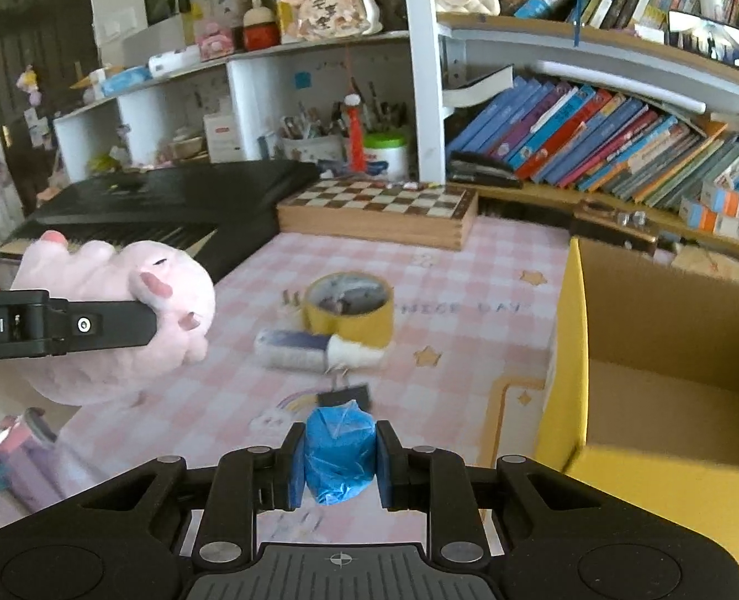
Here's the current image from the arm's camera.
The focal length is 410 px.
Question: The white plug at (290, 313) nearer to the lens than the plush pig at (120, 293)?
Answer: no

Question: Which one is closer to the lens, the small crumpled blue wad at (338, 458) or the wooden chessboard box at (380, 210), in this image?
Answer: Of the small crumpled blue wad at (338, 458) and the wooden chessboard box at (380, 210), the camera is closer to the small crumpled blue wad.

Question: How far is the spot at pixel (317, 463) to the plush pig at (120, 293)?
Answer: Taking depth into account, the spot at pixel (317, 463) and the plush pig at (120, 293) are 4.1 inches apart.

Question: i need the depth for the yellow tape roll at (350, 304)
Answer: In camera coordinates, the yellow tape roll at (350, 304) has a depth of 14.3 inches.

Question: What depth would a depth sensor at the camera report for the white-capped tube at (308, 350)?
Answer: The white-capped tube at (308, 350) is at a depth of 13.7 inches.

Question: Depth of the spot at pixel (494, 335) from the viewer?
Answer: The camera depth at the spot at pixel (494, 335) is 15.5 inches.

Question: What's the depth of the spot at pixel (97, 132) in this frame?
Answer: From where the picture was taken, the spot at pixel (97, 132) is about 44.1 inches away.

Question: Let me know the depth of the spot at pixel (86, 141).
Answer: The camera is separated from the spot at pixel (86, 141) by 43.1 inches.

